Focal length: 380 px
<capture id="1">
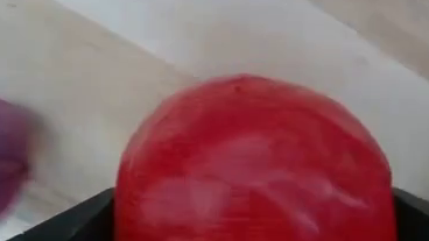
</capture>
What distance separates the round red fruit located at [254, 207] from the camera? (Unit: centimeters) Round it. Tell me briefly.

It's 8 cm away.

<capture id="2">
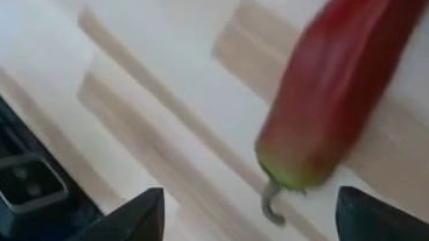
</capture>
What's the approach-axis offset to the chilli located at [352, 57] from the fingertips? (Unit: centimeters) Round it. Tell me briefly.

The chilli located at [352, 57] is 6 cm ahead.

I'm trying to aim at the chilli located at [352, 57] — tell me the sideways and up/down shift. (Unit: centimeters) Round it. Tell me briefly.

Correction is 4 cm to the right and 3 cm up.

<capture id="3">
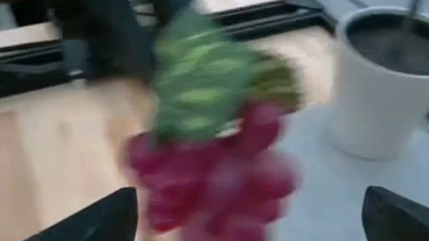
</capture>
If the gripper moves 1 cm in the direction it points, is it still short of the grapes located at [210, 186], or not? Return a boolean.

true

